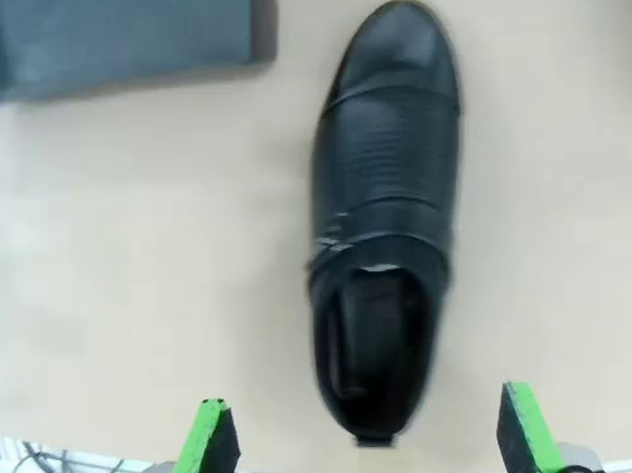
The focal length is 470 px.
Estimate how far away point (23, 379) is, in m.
0.349
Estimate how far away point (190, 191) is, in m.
0.309
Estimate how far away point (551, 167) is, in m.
0.302
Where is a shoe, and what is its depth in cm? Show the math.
Position in the image: (385, 160)
Edge pixels: (313, 217), (450, 227)
Span in the image = sqrt((450 - 313)^2 + (227 - 217)^2) = 137 px
Real span ≈ 7.7 cm
Depth = focal length * real span / span in the image = 470 * 7.7 / 137 = 26.4 cm
